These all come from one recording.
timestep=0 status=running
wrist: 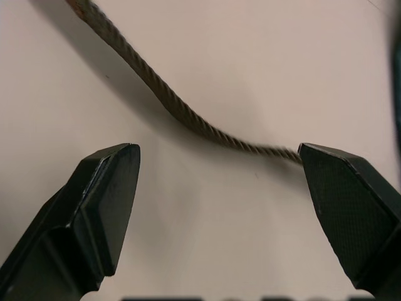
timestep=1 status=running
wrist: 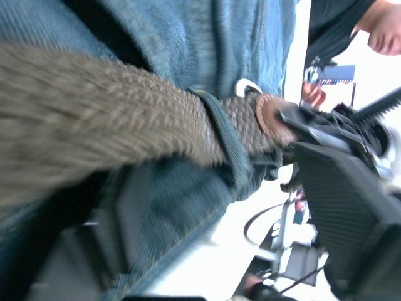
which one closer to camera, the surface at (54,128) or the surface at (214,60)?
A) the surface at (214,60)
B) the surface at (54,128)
B
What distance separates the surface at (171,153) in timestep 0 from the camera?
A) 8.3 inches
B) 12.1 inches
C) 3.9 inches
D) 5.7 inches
D
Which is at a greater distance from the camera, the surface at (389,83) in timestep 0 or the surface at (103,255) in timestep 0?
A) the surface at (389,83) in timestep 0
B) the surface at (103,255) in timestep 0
A
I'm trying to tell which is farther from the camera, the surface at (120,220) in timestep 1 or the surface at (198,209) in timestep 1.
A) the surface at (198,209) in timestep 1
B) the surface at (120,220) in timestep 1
A
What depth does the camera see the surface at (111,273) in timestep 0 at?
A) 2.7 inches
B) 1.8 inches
A
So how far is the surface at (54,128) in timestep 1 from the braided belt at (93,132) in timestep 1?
0.4 inches.
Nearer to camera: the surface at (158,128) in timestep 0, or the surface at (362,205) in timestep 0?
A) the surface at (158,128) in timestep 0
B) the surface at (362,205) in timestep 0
B
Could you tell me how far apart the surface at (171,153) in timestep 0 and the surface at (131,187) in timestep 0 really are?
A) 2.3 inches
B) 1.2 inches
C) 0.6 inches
A
